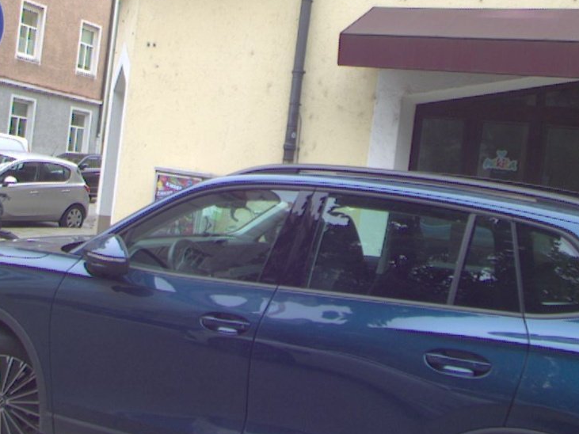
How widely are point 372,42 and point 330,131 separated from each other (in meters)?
1.32

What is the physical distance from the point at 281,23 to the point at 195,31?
121 cm

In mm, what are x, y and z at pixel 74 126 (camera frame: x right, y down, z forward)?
(-8976, -3636, 31826)

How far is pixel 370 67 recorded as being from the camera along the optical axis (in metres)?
7.84

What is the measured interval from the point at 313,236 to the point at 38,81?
28482mm

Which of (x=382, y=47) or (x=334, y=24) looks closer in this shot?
(x=382, y=47)

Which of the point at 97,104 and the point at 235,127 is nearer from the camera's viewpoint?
the point at 235,127

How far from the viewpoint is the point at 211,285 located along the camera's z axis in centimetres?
335

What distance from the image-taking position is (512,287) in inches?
115

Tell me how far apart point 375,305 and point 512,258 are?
20.9 inches

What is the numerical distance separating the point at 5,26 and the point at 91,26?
25.8m

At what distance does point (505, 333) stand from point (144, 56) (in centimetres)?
776

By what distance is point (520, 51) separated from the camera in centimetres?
705

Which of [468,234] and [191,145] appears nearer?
[468,234]

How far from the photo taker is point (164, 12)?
968 cm

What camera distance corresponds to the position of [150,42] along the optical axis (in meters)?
9.77

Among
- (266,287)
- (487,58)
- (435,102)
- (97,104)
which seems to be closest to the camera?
(266,287)

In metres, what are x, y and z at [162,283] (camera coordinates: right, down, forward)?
(-0.57, 0.29, 3.49)

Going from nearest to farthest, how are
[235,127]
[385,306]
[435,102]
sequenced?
[385,306], [435,102], [235,127]

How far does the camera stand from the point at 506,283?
2910 mm

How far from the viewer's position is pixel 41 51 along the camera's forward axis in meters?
29.4

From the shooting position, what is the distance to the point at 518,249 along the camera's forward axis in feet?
9.71

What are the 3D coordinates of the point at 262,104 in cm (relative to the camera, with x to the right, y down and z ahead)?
(-32, -127, 908)
